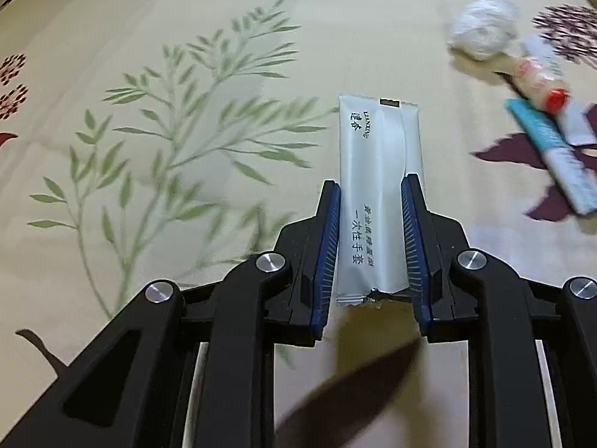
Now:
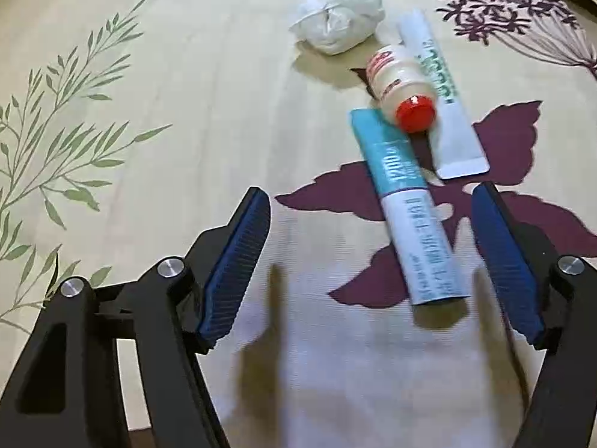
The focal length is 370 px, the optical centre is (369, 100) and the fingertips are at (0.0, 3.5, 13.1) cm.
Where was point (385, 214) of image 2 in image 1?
[547, 164]
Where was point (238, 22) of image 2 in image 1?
[392, 28]
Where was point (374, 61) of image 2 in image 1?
[522, 66]
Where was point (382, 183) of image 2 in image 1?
[542, 145]
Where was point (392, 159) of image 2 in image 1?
[545, 130]
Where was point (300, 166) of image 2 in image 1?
[482, 134]
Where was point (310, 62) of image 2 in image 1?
[464, 64]
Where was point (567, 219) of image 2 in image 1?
out of view
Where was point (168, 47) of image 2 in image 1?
[334, 40]
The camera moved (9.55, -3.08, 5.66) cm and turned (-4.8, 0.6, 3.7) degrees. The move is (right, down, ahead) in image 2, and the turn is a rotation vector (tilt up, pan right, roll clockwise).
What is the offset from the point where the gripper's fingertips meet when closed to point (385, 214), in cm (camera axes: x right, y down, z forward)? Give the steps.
In image 1: (547, 164)
Lens distortion: too large to triangulate
Estimated depth ≈ 13.8 cm
Right of the camera = (x - centre x) · depth / focal length = (385 - 369) · 13.8 / 370 = 0.6 cm
Down from the camera = (y - centre y) · depth / focal length = (214 - 100) · 13.8 / 370 = 4.3 cm
From the fingertips = (right, down, depth) - fingertips = (0.6, 4.3, 13.8) - (0.0, 3.5, 13.1) = (0.6, 0.8, 0.7) cm
If I closed now, would that point be between the fingertips? maybe
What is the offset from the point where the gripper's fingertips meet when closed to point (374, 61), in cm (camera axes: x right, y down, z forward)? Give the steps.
In image 1: (522, 66)
Lens distortion: too large to triangulate
Estimated depth ≈ 16.8 cm
Right of the camera = (x - centre x) · depth / focal length = (374 - 369) · 16.8 / 370 = 0.2 cm
Down from the camera = (y - centre y) · depth / focal length = (61 - 100) · 16.8 / 370 = -1.8 cm
From the fingertips = (right, down, depth) - fingertips = (0.2, -1.8, 16.8) - (0.0, 3.5, 13.1) = (0.2, -5.3, 3.7) cm
If I closed now, would that point be between the fingertips? no
